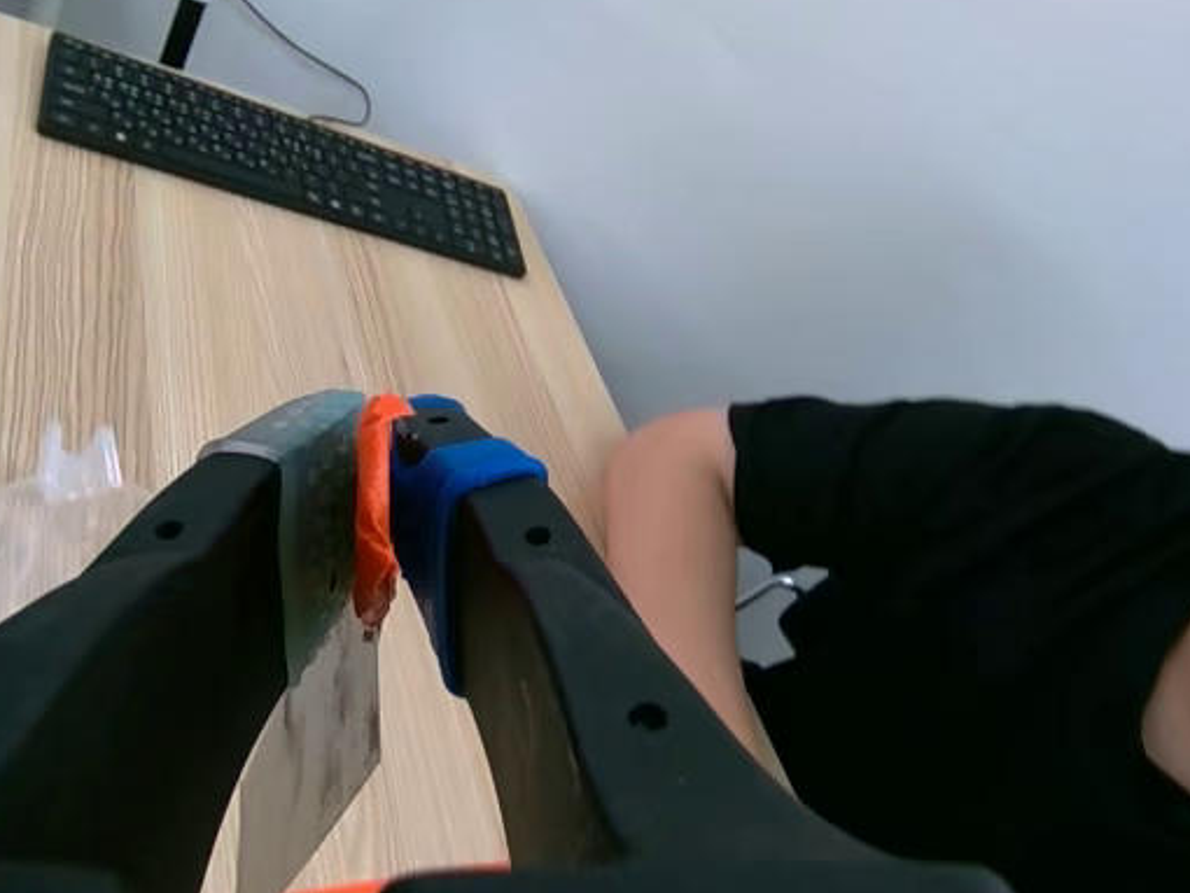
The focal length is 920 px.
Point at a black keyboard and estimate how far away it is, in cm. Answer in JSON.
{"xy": [136, 110], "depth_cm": 68.3}
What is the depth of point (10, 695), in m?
0.064
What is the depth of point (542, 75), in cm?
86.7
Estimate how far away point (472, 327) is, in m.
0.747
